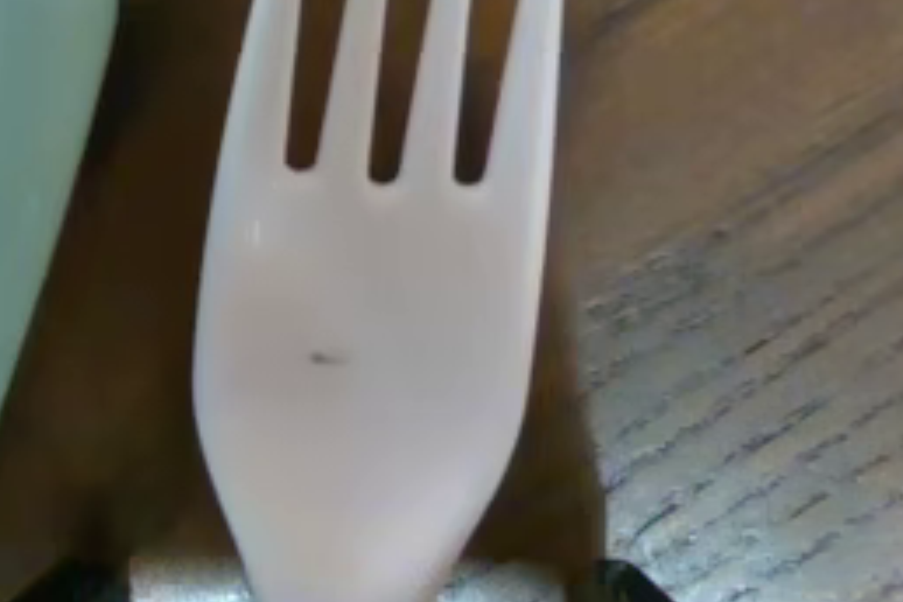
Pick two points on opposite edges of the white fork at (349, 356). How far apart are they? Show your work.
Real size ≈ 2.6 cm
Opposite edges: (199, 342), (530, 374)
Apparent size = sqrt((530 - 199)^2 + (374 - 342)^2) = 333 px
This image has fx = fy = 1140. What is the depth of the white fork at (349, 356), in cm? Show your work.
Depth = focal length * real size / apparent size = 1140 * 2.6 / 333 = 8.9 cm
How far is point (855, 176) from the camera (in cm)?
8.8
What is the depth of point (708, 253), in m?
0.090
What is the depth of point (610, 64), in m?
0.086
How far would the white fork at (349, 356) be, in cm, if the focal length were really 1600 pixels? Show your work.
Depth = focal length * real size / apparent size = 1600 * 2.6 / 333 = 12.5 cm
